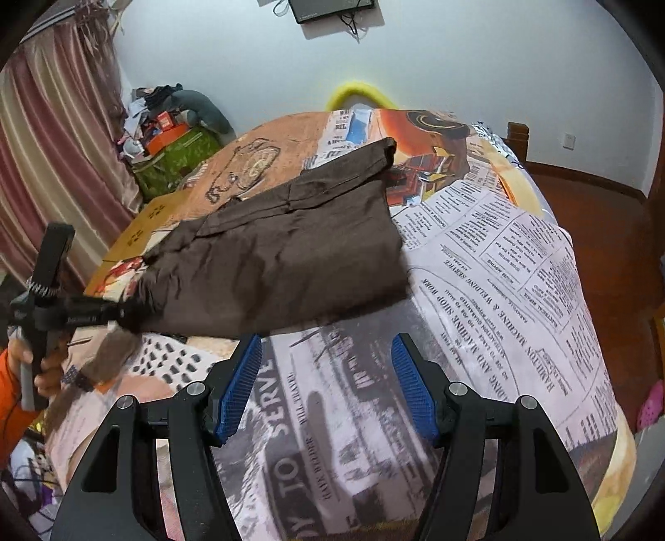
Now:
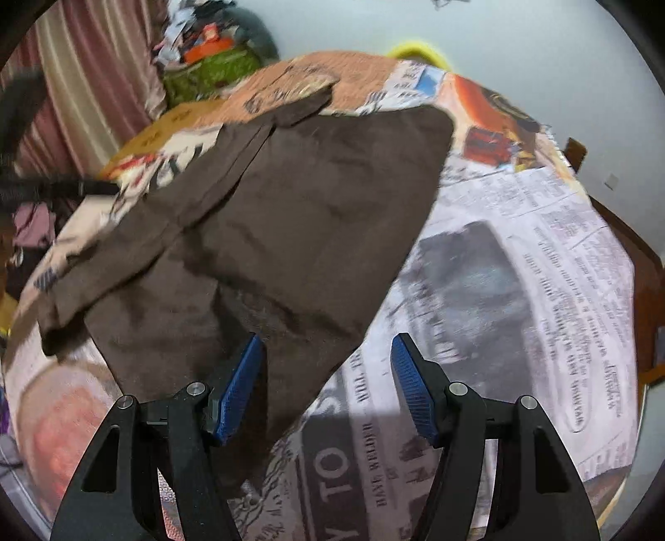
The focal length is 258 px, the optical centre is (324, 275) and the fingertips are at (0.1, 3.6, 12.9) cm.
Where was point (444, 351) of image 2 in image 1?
[360, 378]
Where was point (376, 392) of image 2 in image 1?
[311, 415]
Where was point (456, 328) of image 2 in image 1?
[367, 358]
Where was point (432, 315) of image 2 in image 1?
[346, 353]
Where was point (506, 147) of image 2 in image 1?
[417, 177]
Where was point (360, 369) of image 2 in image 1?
[299, 400]
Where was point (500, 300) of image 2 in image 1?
[401, 327]
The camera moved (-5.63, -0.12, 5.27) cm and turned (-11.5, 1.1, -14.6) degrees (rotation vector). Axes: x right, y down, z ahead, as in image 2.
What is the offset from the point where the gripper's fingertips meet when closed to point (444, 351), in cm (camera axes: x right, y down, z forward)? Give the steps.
Match in image 1: (360, 378)
Lens distortion: too large to triangulate
Depth ≈ 12.0 cm
Right of the camera ≈ 6.3 cm
Down from the camera ≈ 3.9 cm
From the fingertips = (right, down, depth) − fingertips = (6.3, 3.9, 12.0) − (0.1, 3.6, 12.9) = (6.2, 0.3, -0.9) cm
Between the fingers? no
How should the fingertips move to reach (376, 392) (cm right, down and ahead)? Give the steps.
Match in image 1: (311, 415)
Lens distortion: too large to triangulate
Depth ≈ 11.7 cm
Right of the camera ≈ 2.6 cm
Down from the camera ≈ 5.8 cm
From the fingertips = (right, down, depth) − fingertips = (2.6, 5.8, 11.7) − (0.1, 3.6, 12.9) = (2.5, 2.2, -1.2) cm
Between the fingers? maybe
